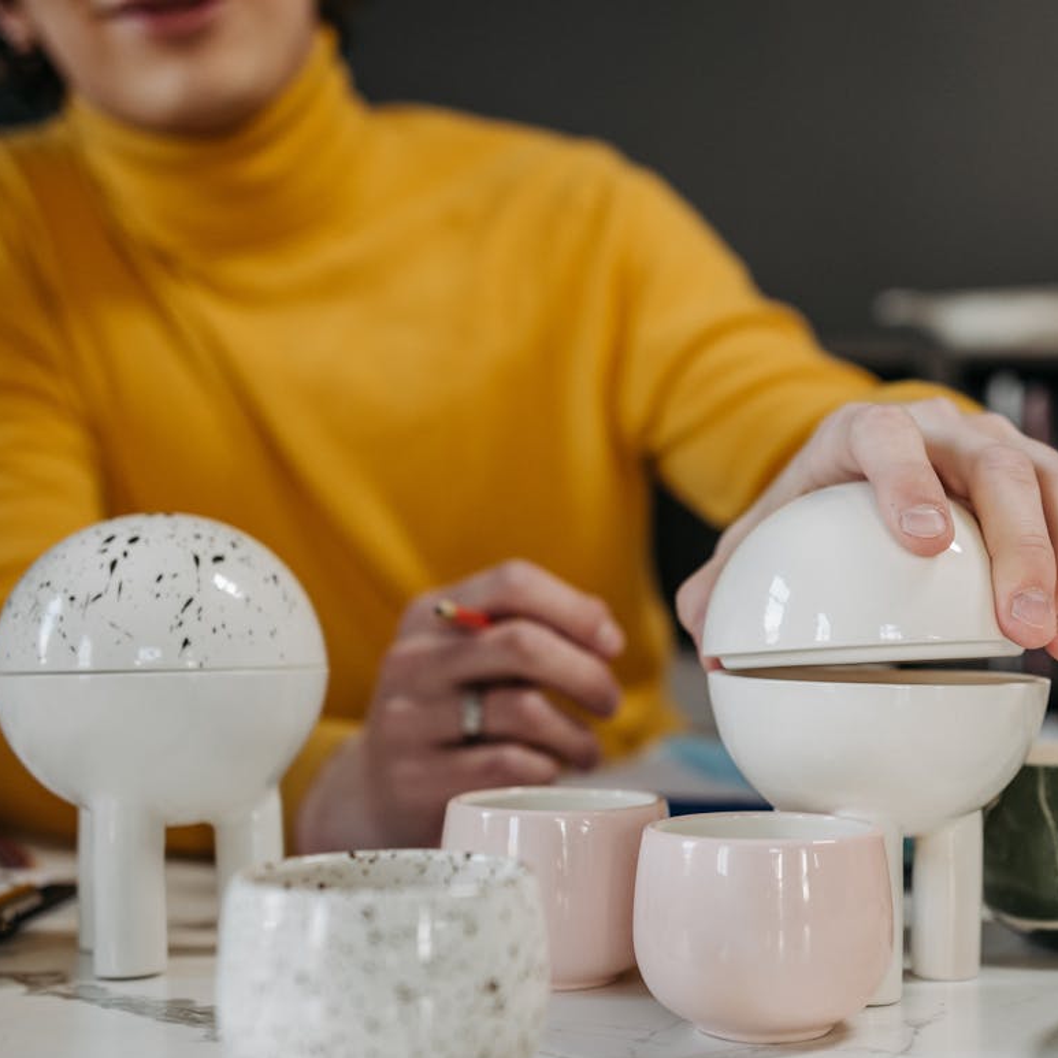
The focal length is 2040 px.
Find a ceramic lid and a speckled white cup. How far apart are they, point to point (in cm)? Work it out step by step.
Ceramic lid: at (156, 605), depth ≈ 61.3 cm
Speckled white cup: at (383, 987), depth ≈ 47.4 cm
Offset across the image ≈ 12.7 cm
Depth offset = 61.3 - 47.4 = 13.9 cm
Total distance = √(offset across the image² + depth offset²) = √(12.7² + 13.9²) = 18.8 cm
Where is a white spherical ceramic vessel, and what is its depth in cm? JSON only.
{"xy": [873, 712], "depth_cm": 57.7}
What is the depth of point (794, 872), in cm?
54.6
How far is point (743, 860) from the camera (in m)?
0.55
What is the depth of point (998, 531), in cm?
60.5
